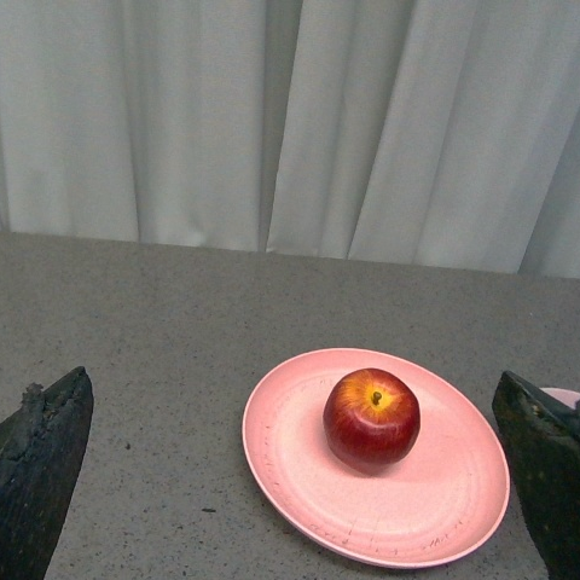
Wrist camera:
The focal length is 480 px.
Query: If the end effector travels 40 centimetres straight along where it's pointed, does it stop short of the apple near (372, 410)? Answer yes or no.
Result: no
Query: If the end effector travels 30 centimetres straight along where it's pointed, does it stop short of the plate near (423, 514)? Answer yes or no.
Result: no
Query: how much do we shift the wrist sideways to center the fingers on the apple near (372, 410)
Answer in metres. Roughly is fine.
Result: right: 0.09 metres
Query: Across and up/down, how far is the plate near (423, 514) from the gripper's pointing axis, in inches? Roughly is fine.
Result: right: 5 inches; down: 11 inches
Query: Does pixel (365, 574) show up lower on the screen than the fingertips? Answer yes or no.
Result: yes
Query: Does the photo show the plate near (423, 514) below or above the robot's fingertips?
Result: below
